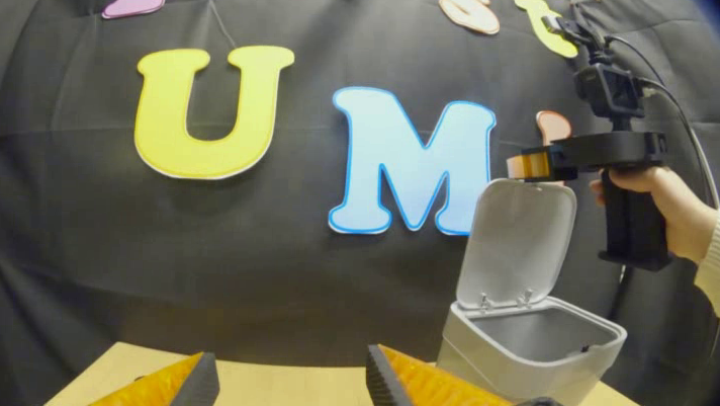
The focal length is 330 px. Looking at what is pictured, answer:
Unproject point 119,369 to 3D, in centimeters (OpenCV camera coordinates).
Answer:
(-49.2, 41.7, 46.6)

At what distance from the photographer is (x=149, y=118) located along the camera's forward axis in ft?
1.830

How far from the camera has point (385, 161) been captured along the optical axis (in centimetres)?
67.0

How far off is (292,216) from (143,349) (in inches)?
20.78

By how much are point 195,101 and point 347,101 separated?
12.81 inches

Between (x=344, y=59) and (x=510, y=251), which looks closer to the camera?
(x=510, y=251)

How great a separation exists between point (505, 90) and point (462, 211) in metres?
0.407

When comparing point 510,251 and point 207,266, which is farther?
point 207,266

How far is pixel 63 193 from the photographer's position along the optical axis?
505mm

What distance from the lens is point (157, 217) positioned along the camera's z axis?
56.8 cm

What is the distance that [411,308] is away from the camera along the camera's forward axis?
0.702 meters

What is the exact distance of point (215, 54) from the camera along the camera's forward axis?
1.998ft

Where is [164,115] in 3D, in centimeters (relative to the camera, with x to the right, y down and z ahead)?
(-40.1, -21.6, 56.7)

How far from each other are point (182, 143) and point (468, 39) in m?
0.794

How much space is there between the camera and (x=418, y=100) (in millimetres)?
719

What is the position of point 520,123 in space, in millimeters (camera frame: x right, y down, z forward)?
(452, -243, 792)

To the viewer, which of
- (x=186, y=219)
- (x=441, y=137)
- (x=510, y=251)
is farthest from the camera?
(x=441, y=137)

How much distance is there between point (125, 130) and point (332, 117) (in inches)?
17.91

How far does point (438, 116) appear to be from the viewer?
0.729 metres

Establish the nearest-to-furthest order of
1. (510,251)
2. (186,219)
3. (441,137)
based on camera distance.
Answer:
(510,251), (186,219), (441,137)

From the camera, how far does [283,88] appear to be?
63.8 centimetres

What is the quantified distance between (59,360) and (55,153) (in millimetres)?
661
